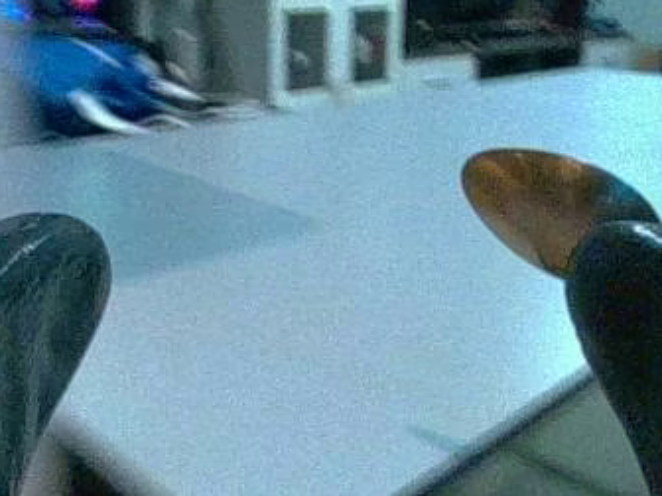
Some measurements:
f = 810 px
Need the farther of pixel 58,300 and pixel 499,418 from the camera.
Answer: Pixel 499,418.
What's the camera's distance to pixel 44,325? Use millimeters.
Answer: 84 millimetres.
Which of pixel 229,164 and pixel 192,457 is the camera farther from?
Answer: Pixel 229,164.
Is pixel 117,142 farther from the camera than pixel 463,424, or is it the other way around?
Answer: Pixel 117,142.
